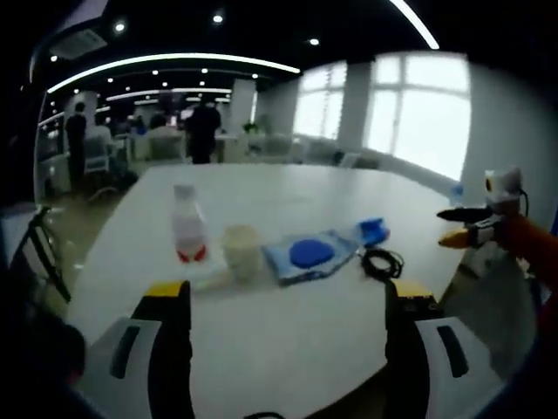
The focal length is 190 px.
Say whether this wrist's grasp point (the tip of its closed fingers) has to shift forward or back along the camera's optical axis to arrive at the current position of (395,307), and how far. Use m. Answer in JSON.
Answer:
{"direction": "back", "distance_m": 0.053}

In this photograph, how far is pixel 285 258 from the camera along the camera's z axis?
35.8 centimetres

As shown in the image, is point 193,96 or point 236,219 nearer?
point 236,219

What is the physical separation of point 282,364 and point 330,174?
1178 millimetres

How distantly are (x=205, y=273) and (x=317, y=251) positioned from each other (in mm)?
238

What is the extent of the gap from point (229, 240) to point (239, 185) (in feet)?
1.69

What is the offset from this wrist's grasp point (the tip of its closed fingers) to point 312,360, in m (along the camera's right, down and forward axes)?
(0.037, 0.152, 0.051)

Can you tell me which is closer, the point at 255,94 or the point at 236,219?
the point at 236,219

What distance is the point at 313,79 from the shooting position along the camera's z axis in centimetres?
368.2

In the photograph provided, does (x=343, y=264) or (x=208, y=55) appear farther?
(x=208, y=55)

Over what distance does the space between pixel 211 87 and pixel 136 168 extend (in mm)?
4164

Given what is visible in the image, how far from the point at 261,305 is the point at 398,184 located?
1.48 m

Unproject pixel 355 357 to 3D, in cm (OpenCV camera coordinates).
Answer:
(9.5, 21.1, 17.7)

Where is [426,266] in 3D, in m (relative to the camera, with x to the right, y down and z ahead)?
(0.382, 0.168, 0.376)

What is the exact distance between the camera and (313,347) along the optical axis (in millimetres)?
195

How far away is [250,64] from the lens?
4.06 m

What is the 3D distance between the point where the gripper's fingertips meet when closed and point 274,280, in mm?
209

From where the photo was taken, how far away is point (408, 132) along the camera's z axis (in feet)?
6.87

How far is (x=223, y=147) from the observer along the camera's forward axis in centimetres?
304.2

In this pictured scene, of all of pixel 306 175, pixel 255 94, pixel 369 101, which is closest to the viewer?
pixel 306 175

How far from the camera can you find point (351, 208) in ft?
2.27

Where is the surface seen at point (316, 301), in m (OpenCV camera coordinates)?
(0.050, 0.162, 0.278)

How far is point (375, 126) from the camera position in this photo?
8.496 feet

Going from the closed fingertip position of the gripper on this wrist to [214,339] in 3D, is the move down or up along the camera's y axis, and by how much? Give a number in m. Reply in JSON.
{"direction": "down", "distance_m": 0.129}

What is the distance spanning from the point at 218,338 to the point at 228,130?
5.94 metres

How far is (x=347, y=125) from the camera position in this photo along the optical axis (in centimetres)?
306.8

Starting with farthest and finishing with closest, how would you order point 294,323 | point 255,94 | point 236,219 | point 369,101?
point 255,94 > point 369,101 > point 236,219 > point 294,323
